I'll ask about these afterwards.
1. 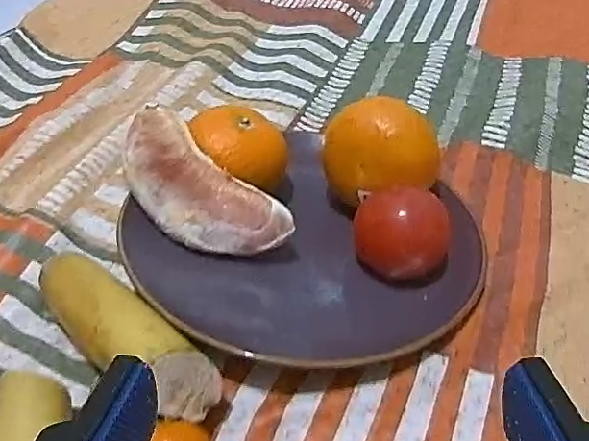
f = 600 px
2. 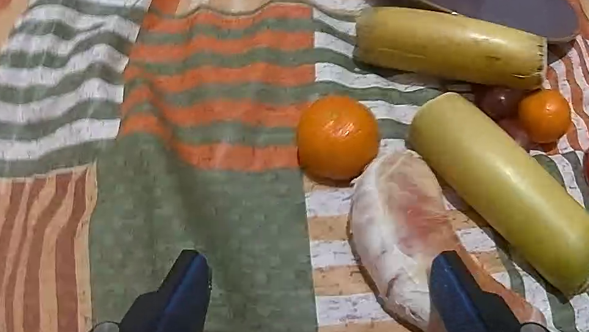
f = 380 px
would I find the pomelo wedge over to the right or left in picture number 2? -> right
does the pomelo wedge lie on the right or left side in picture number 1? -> left
